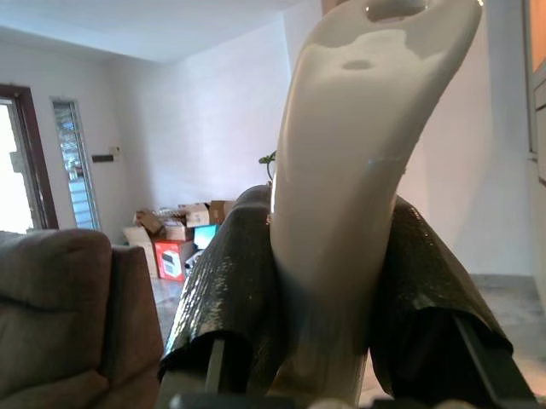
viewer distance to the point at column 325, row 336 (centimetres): 7
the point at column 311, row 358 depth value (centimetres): 7
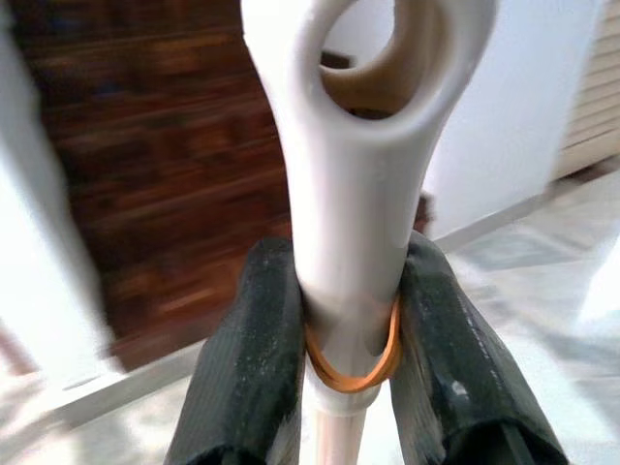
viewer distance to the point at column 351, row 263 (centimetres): 7
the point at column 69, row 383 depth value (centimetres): 86
